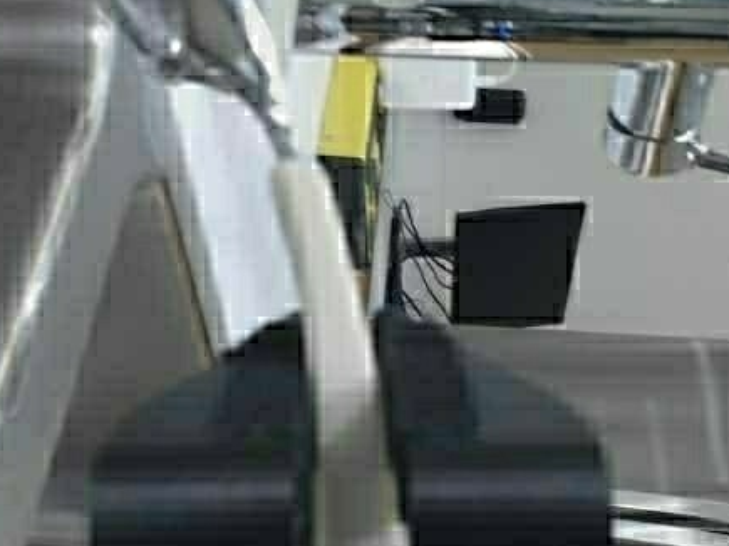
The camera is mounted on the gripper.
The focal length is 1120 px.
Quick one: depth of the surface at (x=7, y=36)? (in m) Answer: 0.388 m
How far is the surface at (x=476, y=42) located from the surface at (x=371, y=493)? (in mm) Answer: 403 mm
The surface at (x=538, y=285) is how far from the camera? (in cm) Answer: 307.4 cm
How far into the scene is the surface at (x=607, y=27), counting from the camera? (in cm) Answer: 46.8 cm
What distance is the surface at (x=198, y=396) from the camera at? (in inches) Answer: 3.9 in
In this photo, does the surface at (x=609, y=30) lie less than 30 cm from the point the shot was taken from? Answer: No
